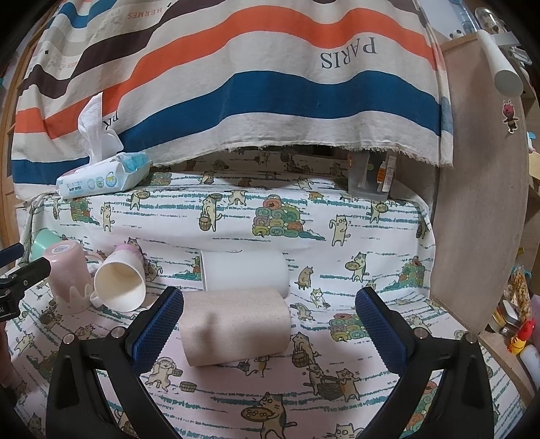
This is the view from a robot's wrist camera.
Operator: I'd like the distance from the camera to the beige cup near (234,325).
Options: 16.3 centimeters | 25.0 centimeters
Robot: 16.3 centimeters
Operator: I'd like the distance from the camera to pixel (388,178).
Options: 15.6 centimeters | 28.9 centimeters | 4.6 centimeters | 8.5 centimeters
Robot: 28.9 centimeters
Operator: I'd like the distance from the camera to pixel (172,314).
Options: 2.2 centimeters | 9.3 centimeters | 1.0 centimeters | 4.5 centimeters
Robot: 9.3 centimeters
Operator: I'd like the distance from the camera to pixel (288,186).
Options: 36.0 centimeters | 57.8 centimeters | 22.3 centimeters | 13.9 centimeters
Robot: 36.0 centimeters
